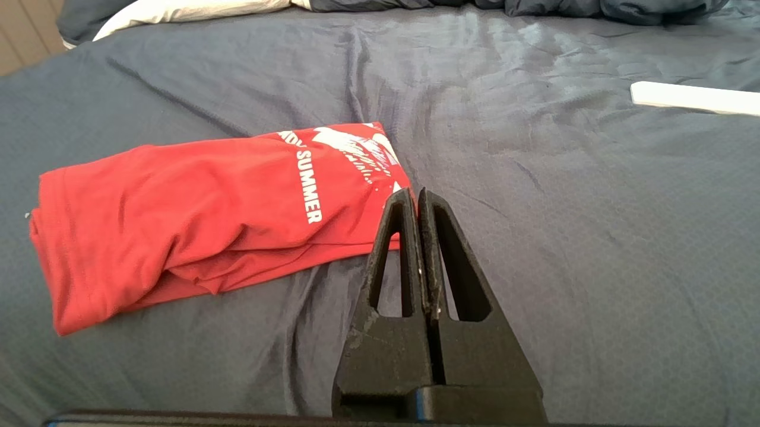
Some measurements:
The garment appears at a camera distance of 28.8 cm.
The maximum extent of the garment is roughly 29.4 cm.
